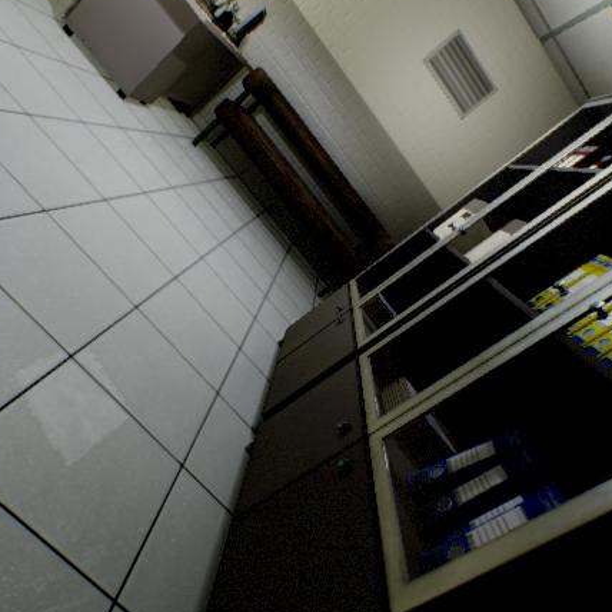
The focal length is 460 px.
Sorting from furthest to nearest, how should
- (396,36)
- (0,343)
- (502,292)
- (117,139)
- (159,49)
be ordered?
1. (396,36)
2. (159,49)
3. (117,139)
4. (502,292)
5. (0,343)

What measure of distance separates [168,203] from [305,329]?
122cm

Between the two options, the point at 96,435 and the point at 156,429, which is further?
the point at 156,429

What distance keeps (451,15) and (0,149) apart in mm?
4663

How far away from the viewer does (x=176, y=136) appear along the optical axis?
13.8ft

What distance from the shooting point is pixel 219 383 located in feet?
6.69

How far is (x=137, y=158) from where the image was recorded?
3011 mm

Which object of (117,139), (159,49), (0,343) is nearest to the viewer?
(0,343)

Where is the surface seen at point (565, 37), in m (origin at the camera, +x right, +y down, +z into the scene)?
(2.41, -2.48, 4.39)

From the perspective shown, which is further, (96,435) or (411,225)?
(411,225)

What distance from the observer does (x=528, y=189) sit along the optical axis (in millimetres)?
2493

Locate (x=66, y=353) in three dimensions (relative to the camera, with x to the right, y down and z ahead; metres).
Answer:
(-0.74, 0.15, 1.39)

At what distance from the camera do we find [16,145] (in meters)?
1.91

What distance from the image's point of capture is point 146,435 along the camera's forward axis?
145 cm

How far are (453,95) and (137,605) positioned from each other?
17.5 feet

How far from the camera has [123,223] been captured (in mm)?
2255

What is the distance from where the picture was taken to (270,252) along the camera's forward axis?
4399 mm

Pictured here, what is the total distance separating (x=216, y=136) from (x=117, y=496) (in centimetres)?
477

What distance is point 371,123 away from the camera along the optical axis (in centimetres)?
515

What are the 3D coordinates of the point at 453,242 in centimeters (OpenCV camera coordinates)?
(76, -32, 239)

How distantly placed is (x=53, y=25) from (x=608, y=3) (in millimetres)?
4154

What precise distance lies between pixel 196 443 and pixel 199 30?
124 inches
